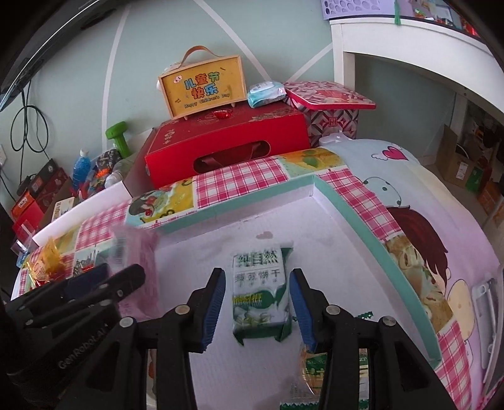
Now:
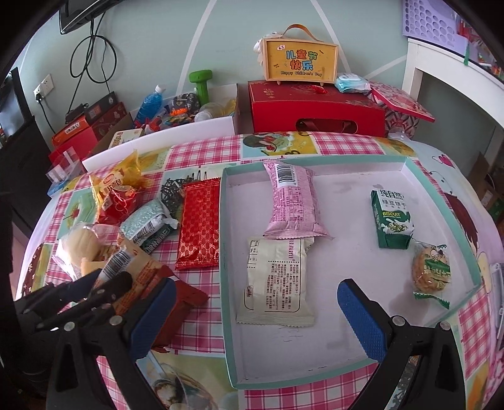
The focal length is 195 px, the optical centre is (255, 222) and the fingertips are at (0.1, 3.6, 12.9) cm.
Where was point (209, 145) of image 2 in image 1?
[105, 219]
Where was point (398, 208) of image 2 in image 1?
[260, 285]
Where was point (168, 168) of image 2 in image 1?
[77, 249]
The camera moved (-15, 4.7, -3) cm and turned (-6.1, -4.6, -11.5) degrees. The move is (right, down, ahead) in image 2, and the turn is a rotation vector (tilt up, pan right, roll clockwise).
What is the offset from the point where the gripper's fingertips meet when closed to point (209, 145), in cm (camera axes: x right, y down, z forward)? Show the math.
Same point in image 1: (105, 219)
Lens distortion: too large to triangulate
Depth ~ 30.6 cm
Right of the camera ~ -7.8 cm
Down from the camera ~ -13.0 cm
From the fingertips = (right, down, depth) - fingertips = (-7.8, -13.0, 30.6) - (0.1, 3.6, 12.9) = (-7.9, -16.6, 17.7) cm
Between the fingers? no
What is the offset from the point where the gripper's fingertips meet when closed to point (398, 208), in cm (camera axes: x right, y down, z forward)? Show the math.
Same point in image 1: (260, 285)
Lens distortion: too large to triangulate
Depth ~ 17.6 cm
Right of the camera ~ 16.1 cm
Down from the camera ~ -1.6 cm
From the fingertips = (right, down, depth) - fingertips = (16.1, -1.6, 17.6) - (0.1, 3.6, 12.9) = (16.0, -5.2, 4.7) cm
Between the fingers? no
